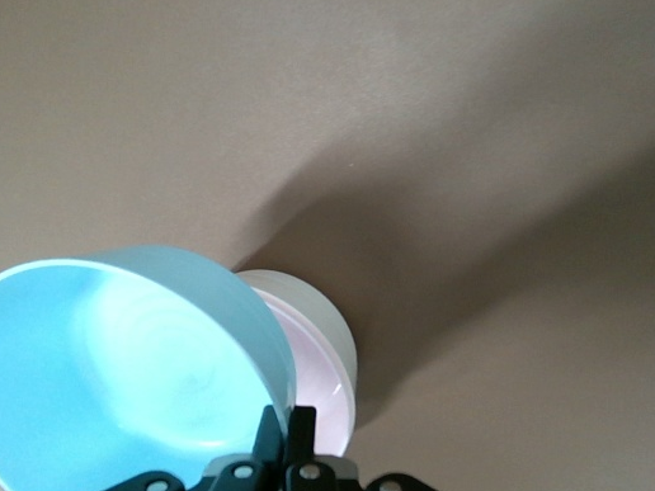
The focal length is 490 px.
distance from camera to the spot at (259,202)? 10.3 inches.
the camera and the spot at (416,144) more than 6.5 inches apart? Yes.
What's the distance to the spot at (507,358) from the camera position? 9.6 inches.
When you look at this picture and think about how far things are from the camera, which would you say is nearer, the spot at (244,235) or the spot at (461,221)? The spot at (461,221).
Between the spot at (425,105) and the spot at (416,144), how far is it? 0.7 inches.
